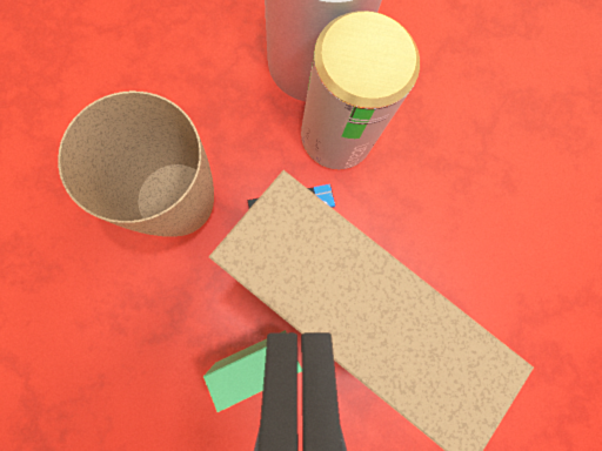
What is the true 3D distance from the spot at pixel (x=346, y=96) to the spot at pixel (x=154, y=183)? 18.5 centimeters
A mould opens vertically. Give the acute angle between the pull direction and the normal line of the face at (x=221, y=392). 0°
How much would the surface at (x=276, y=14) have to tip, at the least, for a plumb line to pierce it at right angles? 89°
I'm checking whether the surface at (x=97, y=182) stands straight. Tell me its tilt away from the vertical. 3°
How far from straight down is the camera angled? 11°
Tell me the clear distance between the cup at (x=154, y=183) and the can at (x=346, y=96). 8.0 centimeters
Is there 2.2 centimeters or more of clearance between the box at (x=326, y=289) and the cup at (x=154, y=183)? yes
